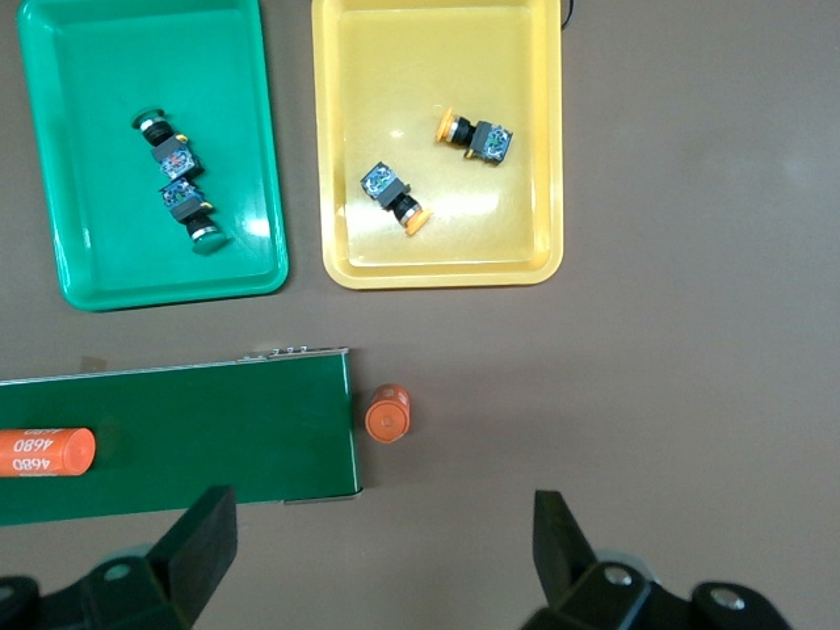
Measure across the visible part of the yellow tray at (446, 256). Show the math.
Physical size ~ 26.3 cm
Edge pixels: (318, 145), (561, 142)
Size in the image = sqrt((561 - 318)**2 + (145 - 142)**2) = 243 px
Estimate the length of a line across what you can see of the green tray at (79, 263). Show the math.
Physical size ~ 25.5 cm
Edge pixels: (40, 159), (274, 132)
Size in the image = sqrt((274 - 40)**2 + (159 - 132)**2) = 236 px
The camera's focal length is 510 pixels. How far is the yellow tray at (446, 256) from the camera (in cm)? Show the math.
Depth = focal length * physical size / size in the image = 510 * 26.3 / 243 = 55.2 cm
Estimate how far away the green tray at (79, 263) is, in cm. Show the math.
Depth = focal length * physical size / size in the image = 510 * 25.5 / 236 = 55.1 cm
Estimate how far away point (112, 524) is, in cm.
60.3
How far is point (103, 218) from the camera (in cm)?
57.4
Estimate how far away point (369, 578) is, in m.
0.61
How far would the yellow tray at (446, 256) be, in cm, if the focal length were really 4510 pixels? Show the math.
Depth = focal length * physical size / size in the image = 4510 * 26.3 / 243 = 488.1 cm
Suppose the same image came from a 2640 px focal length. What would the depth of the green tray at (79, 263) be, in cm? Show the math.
Depth = focal length * physical size / size in the image = 2640 * 25.5 / 236 = 285.3 cm
